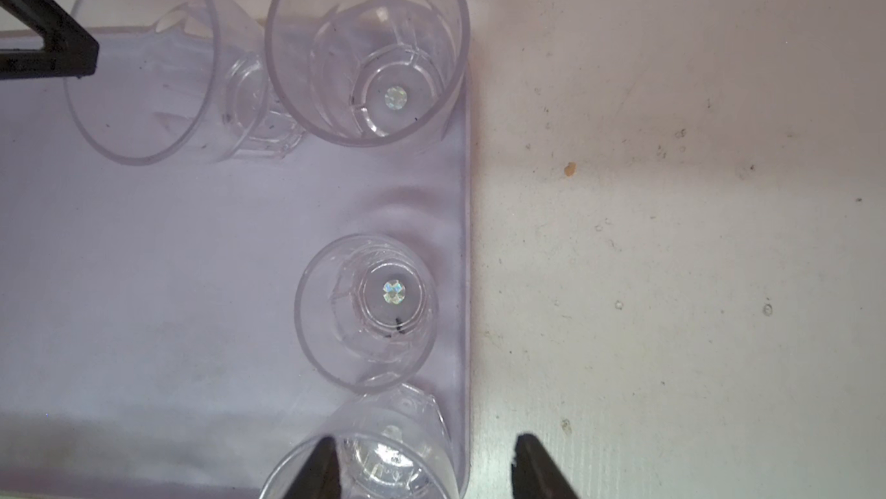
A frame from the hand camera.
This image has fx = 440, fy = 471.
1. Before grasping the frosted tumbler near (364,76), what lateral and vertical alignment move is needed in cm? No need to be exact. Just the number. Count right and up as positive.
(-3, 4)
2. Is the tray near (101,368) on the gripper's right or left side?
left
3. how much further does the gripper need to advance to be level with the frosted tumbler near (364,76)
Measure in cm. No need to be exact. Just the number.
21
